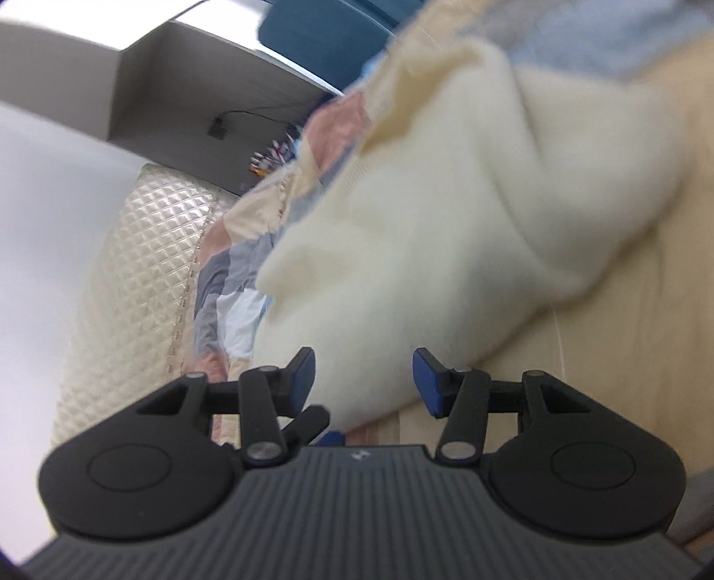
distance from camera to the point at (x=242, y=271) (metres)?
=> around 0.762 metres
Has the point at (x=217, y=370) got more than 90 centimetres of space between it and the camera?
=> no
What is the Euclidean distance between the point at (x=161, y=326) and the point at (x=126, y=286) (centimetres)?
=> around 18.0 centimetres
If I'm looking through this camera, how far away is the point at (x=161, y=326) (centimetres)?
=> around 88.2 centimetres
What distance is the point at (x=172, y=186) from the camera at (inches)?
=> around 42.6 inches
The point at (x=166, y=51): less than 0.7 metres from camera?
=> no
